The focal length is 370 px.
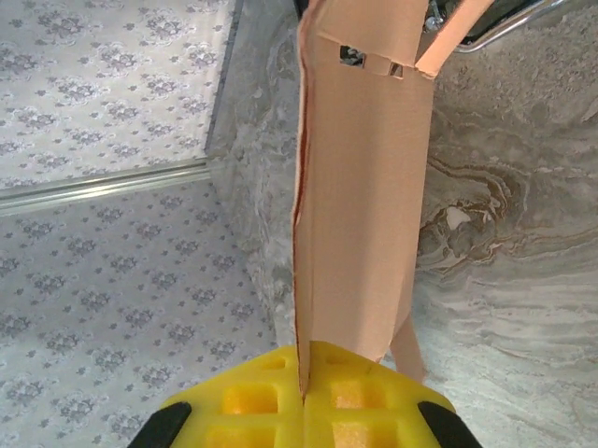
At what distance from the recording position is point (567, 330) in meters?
0.24

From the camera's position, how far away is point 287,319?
65.2 cm

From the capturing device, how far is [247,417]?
60 mm

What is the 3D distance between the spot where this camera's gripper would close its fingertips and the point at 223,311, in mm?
705

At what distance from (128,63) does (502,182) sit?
55.5 centimetres

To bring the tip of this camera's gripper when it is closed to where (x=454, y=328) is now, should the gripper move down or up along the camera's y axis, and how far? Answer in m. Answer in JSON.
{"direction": "down", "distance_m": 0.057}

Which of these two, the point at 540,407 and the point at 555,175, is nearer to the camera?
the point at 555,175

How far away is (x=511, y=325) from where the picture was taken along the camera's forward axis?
27.4 cm

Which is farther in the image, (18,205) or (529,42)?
(18,205)

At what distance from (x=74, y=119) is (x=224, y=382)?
0.69 metres

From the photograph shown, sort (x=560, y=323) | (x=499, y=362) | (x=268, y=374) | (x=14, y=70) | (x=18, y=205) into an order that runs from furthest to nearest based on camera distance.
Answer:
(x=18, y=205)
(x=14, y=70)
(x=499, y=362)
(x=560, y=323)
(x=268, y=374)

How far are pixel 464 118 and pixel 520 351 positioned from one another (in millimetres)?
180

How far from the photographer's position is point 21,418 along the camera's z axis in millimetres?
582

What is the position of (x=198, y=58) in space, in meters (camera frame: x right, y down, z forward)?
(-0.169, -0.277, 0.604)

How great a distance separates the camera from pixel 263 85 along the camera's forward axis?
0.52 metres

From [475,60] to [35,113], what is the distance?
0.63m

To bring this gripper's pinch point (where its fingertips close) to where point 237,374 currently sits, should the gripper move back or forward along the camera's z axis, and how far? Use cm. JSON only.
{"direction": "back", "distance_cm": 1.9}

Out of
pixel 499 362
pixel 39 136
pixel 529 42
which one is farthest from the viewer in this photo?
pixel 39 136

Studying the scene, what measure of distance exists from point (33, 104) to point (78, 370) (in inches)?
17.68

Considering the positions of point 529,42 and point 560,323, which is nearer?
point 529,42

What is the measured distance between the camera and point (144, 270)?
0.75 meters

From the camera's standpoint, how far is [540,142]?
22.5 centimetres

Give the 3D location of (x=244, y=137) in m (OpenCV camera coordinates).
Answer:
(-0.095, -0.147, 0.618)

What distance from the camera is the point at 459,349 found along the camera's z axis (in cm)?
32.4

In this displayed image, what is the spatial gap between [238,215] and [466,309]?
0.51 metres

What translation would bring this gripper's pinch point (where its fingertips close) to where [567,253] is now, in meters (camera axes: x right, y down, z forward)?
(0.167, -0.017, 0.134)

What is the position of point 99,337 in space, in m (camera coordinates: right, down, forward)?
(-0.370, 0.209, 0.667)
